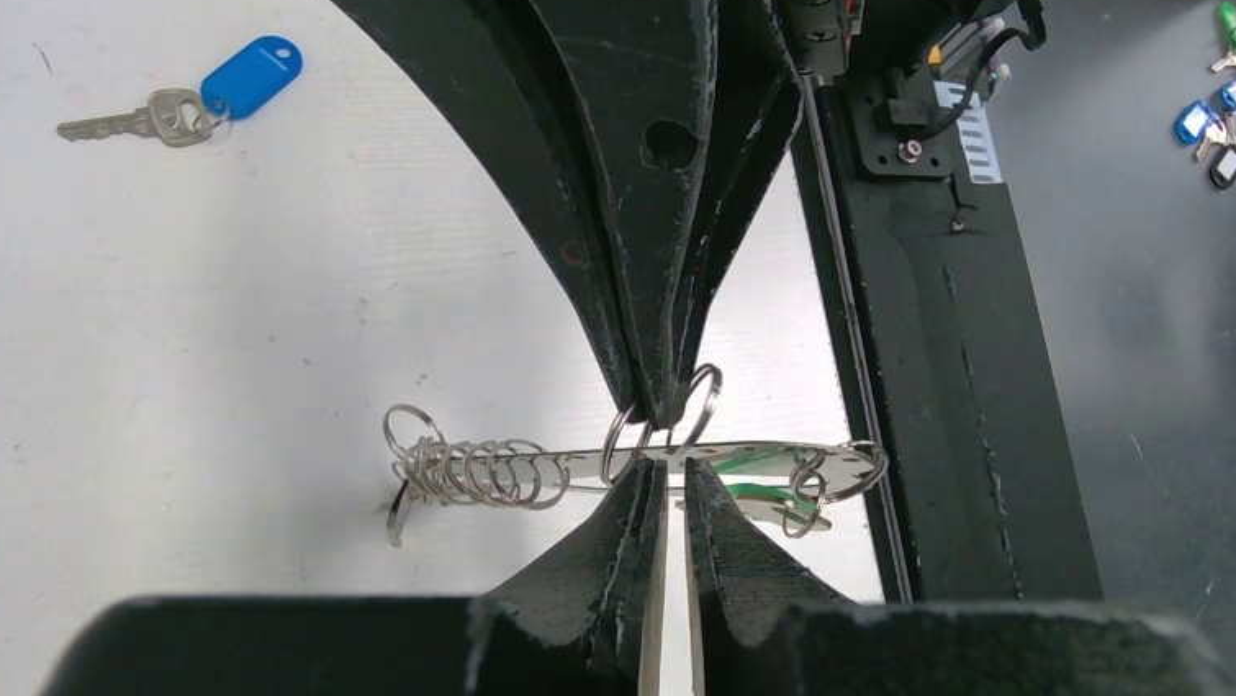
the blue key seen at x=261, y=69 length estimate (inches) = 1.8
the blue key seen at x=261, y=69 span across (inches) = 0.9
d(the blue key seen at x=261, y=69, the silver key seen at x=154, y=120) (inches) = 1.9
